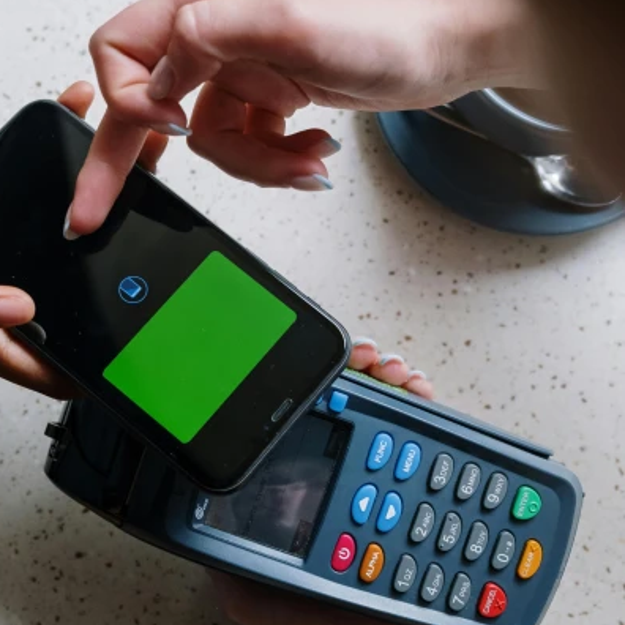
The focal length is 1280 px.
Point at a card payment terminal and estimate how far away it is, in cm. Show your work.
Position in the image: (354, 510)
Edge pixels: (46, 463), (572, 538)
Size in pixels = sqrt((572 - 46)^2 + (538 - 463)^2) = 531 px
Physical size: about 18.2 cm
Distance = focal length * physical size / size in pixels = 1280 * 18.2 / 531 = 43.9 cm
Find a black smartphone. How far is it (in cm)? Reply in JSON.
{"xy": [138, 300], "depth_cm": 40.9}
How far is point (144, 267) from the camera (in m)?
0.412
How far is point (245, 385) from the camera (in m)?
0.405
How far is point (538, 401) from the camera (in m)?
0.474
